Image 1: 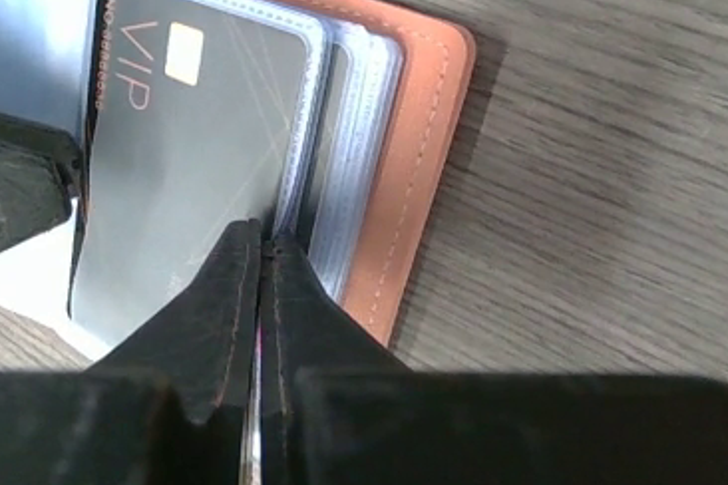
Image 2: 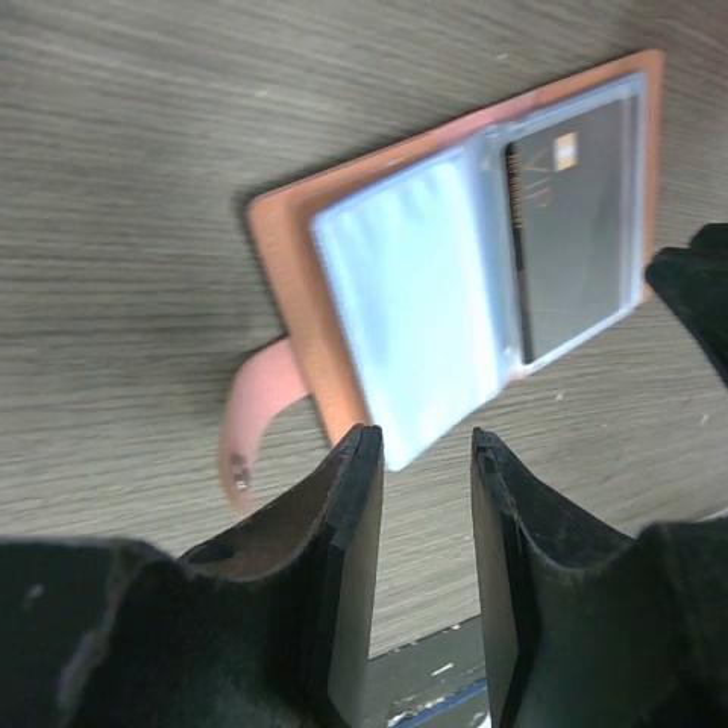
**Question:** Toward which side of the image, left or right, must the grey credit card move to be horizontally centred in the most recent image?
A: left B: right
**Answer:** A

